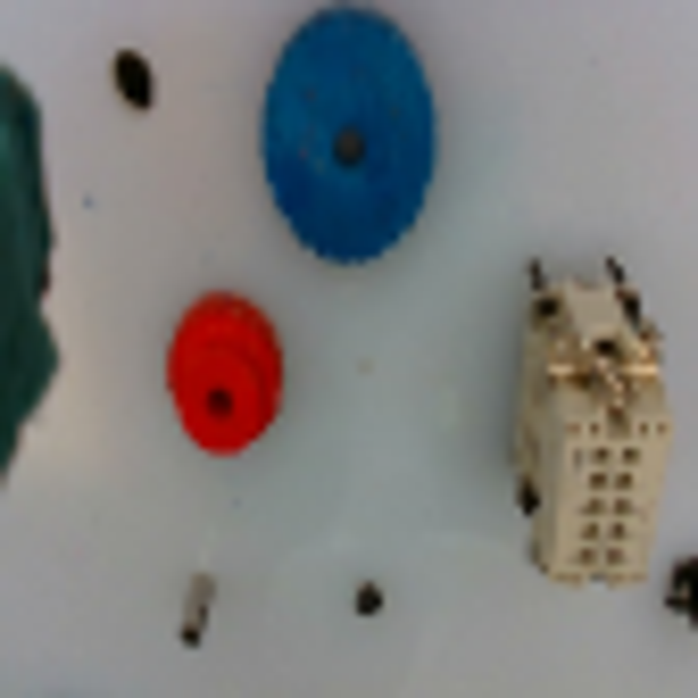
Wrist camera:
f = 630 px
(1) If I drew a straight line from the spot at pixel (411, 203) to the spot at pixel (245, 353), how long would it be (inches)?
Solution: 3.8 inches
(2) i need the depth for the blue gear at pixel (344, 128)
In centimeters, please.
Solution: 23.9 centimeters
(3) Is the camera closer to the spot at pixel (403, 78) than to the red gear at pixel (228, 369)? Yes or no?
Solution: yes
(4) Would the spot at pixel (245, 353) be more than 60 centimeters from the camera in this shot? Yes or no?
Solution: no
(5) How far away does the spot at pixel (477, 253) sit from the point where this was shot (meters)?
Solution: 0.266 meters
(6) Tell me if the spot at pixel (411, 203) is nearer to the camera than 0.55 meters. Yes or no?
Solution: yes
